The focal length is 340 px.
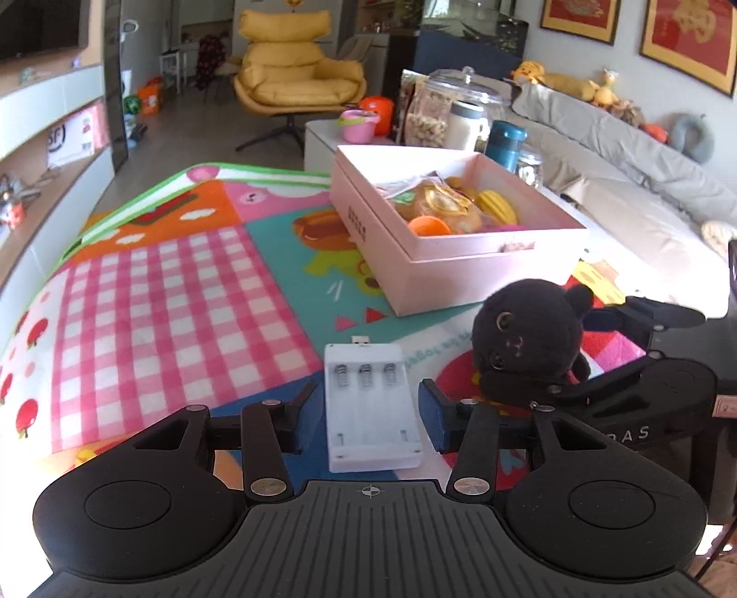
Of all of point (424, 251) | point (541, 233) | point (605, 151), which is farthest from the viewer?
point (605, 151)

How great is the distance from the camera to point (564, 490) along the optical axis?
52 mm

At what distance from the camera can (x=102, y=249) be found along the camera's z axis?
267mm

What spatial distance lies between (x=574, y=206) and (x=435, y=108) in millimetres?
866

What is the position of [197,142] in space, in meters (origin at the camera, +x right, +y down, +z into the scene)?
(-1.245, -1.172, 2.084)

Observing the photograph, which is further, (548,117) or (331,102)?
(548,117)

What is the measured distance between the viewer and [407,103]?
0.920m

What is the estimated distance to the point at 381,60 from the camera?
303.2cm

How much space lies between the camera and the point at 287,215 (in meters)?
0.351

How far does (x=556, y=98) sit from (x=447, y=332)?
7.655 ft

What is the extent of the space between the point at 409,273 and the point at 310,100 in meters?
1.787

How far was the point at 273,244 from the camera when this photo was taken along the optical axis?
12.17 inches

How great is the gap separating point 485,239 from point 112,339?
0.918ft

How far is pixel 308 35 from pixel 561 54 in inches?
71.65

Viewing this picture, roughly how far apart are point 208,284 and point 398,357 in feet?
0.542

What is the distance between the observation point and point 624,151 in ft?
4.651

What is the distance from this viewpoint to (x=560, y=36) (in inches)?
64.70

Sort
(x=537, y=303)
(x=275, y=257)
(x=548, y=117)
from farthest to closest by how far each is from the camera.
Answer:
(x=548, y=117), (x=275, y=257), (x=537, y=303)

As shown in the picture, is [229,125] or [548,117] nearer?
[548,117]

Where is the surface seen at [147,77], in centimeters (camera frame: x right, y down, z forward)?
(-274.3, -280.0, 288.7)

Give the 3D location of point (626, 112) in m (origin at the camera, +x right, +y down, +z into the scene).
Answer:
(1.529, -1.138, 1.377)

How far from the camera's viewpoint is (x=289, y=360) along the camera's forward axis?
0.217m

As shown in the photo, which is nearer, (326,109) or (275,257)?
(275,257)
